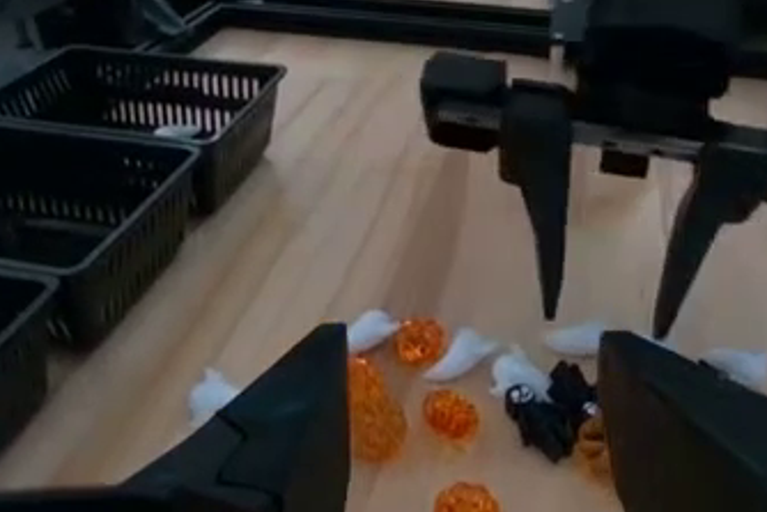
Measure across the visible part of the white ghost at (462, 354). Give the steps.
Physical size ≈ 2.9 cm
Edge pixels: (436, 380), (482, 335)
Apparent size = sqrt((482 - 436)^2 + (380 - 335)^2) = 64 px
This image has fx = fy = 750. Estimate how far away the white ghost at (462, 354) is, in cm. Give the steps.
Distance from the camera = focal length * physical size / apparent size = 750 * 2.9 / 64 = 34.0 cm
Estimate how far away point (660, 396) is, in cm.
8.6
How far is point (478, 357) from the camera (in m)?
0.32
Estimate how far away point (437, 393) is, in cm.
29.3
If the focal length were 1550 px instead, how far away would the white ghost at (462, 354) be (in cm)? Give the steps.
Distance from the camera = focal length * physical size / apparent size = 1550 * 2.9 / 64 = 70.2 cm
